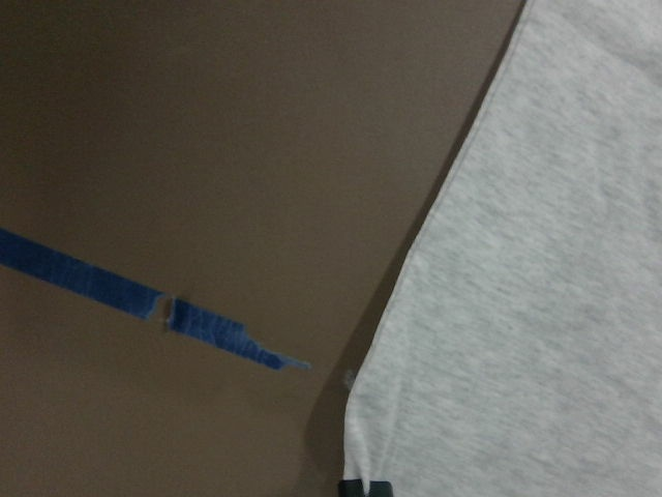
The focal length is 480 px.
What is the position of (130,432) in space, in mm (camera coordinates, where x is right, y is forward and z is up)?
(-67, 160, -60)

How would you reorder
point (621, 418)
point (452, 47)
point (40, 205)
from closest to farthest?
point (40, 205)
point (452, 47)
point (621, 418)

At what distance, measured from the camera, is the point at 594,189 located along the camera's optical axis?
186 millimetres

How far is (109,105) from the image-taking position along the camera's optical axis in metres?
0.154

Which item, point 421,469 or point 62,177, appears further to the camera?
point 421,469

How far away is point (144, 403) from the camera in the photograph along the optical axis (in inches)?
6.31

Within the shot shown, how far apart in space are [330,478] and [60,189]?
13.4 centimetres

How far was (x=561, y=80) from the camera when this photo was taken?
7.12 inches

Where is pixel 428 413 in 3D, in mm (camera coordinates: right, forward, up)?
(36, 178, -60)

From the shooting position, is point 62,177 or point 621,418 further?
point 621,418

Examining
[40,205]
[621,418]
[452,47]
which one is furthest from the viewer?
[621,418]

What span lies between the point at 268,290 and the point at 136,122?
0.070m

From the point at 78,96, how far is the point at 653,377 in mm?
237

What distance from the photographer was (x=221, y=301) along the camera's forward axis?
163 millimetres

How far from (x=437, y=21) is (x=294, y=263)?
100 mm

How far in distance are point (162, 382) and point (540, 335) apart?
139 millimetres

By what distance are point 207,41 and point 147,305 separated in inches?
3.51

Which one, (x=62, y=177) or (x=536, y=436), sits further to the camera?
(x=536, y=436)

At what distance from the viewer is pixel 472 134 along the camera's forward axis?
0.175 m

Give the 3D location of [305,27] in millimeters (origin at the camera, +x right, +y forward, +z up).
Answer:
(-9, 163, 76)

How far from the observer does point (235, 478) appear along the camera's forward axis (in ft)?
0.546

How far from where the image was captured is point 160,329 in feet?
0.525

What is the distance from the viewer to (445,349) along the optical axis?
17.8 centimetres
